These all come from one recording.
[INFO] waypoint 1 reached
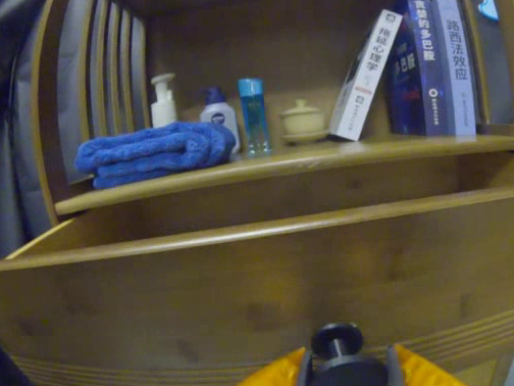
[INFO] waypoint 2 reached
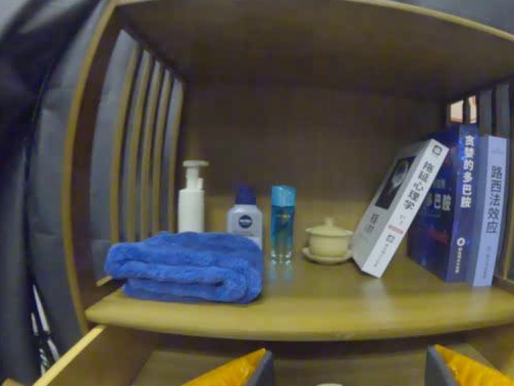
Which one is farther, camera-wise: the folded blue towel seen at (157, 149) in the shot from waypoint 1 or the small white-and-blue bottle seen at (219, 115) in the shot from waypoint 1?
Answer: small white-and-blue bottle
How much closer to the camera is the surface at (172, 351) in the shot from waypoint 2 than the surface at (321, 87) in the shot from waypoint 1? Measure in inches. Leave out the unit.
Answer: 8.3
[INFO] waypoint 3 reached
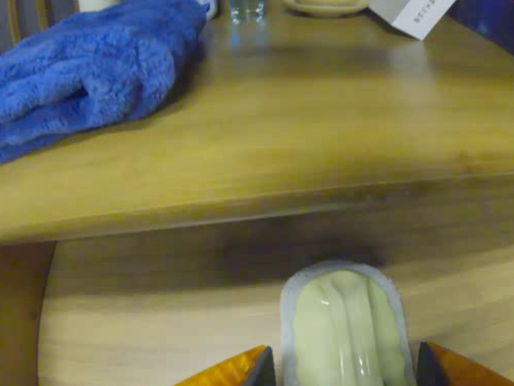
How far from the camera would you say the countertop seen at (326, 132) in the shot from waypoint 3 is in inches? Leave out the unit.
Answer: 5.4
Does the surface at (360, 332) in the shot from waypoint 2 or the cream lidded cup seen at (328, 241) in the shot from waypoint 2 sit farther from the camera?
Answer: cream lidded cup seen at (328, 241) in the shot from waypoint 2
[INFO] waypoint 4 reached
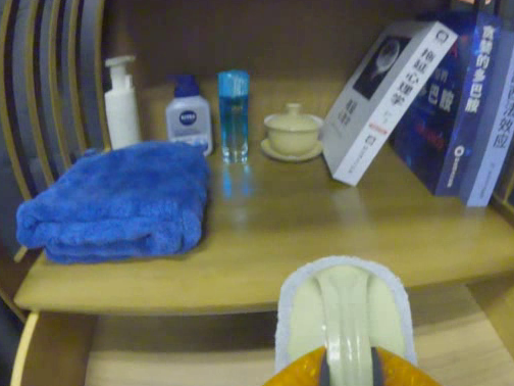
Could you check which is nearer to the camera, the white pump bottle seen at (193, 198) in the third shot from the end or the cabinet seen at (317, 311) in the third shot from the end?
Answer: cabinet
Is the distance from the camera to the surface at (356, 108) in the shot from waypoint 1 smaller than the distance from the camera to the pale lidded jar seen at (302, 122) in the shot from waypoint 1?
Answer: Yes.
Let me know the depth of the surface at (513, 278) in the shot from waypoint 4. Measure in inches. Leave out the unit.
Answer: 10.6
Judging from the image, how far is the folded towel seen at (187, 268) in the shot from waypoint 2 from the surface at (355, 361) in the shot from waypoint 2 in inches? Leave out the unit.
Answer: 9.9
